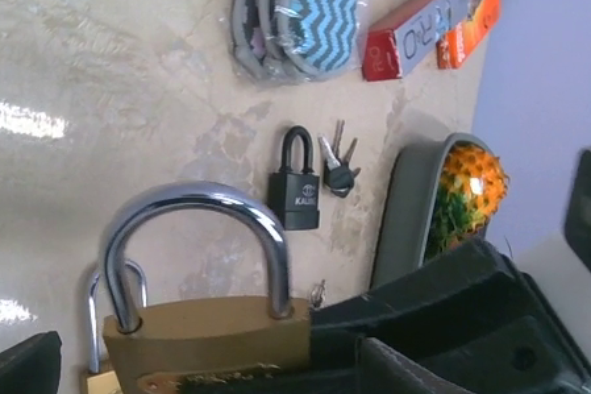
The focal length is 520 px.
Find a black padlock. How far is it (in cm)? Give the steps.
Position in the image: (294, 191)
Endpoints: (293, 127), (293, 229)
Apparent size = 229 - 127 = 102 px
Real size: about 8.7 cm
Distance from the camera = focal length * real size / apparent size = 520 * 8.7 / 102 = 44.4 cm
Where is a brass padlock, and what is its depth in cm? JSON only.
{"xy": [208, 340], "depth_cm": 16.2}
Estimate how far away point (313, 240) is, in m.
0.51
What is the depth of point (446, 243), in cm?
60.7
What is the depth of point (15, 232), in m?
0.28
